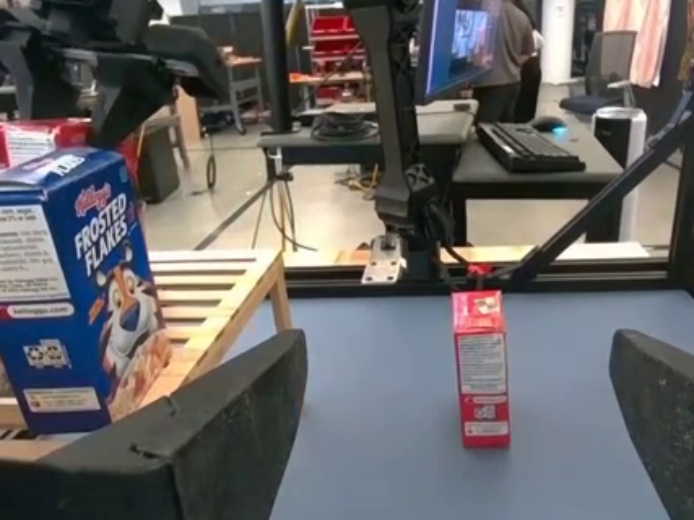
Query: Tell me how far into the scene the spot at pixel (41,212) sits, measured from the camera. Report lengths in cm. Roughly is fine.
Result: Roughly 22 centimetres.
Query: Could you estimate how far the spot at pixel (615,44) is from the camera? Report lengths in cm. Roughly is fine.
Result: Roughly 450 centimetres.
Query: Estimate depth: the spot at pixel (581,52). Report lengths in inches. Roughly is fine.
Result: Roughly 193 inches.
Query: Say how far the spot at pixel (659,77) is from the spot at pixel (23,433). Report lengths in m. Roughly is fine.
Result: Roughly 5.20 metres.
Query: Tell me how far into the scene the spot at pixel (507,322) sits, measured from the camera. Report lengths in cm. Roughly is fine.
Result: Roughly 63 centimetres.
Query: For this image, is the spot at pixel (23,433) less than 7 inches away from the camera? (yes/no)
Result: No.
